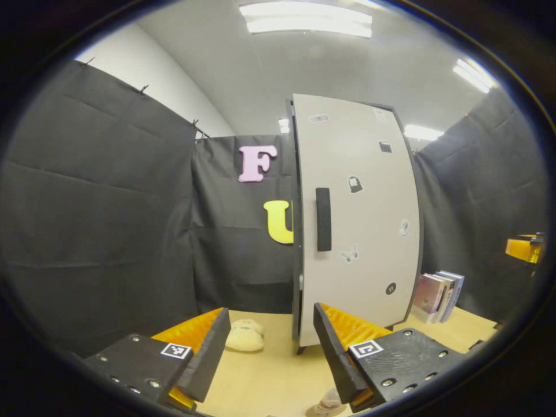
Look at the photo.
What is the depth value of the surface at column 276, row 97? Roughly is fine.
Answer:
234 centimetres
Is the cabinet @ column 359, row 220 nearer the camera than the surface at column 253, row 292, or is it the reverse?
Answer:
the cabinet @ column 359, row 220
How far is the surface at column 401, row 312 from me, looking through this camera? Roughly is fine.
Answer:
41 centimetres
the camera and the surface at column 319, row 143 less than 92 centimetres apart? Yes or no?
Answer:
yes
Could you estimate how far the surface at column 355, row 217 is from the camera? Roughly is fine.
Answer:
46 centimetres
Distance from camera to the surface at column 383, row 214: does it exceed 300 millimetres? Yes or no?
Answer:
yes
